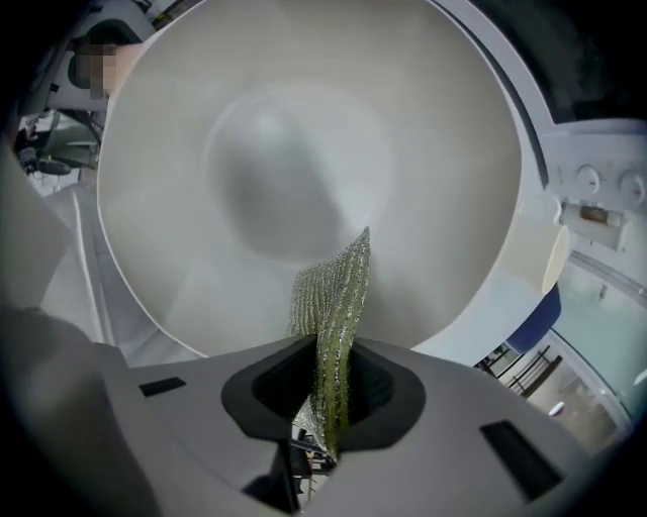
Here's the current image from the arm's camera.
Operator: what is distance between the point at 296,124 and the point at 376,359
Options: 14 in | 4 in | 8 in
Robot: 8 in
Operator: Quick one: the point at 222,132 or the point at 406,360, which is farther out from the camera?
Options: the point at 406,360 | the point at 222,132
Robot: the point at 222,132
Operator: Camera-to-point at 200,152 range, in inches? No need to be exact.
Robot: 5 in
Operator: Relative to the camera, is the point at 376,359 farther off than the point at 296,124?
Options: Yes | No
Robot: No
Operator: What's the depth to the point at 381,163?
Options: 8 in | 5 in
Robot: 5 in
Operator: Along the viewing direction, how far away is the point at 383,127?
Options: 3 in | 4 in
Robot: 4 in
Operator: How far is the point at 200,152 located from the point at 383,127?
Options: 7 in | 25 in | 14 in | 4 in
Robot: 7 in
